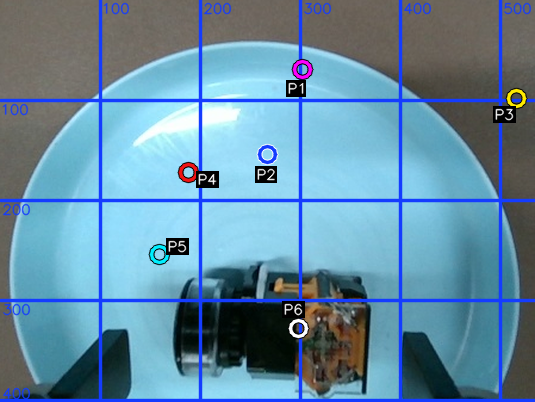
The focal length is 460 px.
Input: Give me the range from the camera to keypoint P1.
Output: About 15.5 centimeters.
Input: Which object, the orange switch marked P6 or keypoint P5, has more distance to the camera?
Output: Keypoint P5.
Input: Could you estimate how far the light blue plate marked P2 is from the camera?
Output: About 16.7 centimeters.
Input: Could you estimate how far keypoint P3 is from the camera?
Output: About 16.1 centimeters.
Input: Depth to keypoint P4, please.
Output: About 17.3 centimeters.
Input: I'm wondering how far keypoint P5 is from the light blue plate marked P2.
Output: About 5.8 centimeters.
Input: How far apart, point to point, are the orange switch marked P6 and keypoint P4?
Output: About 6.9 centimeters.
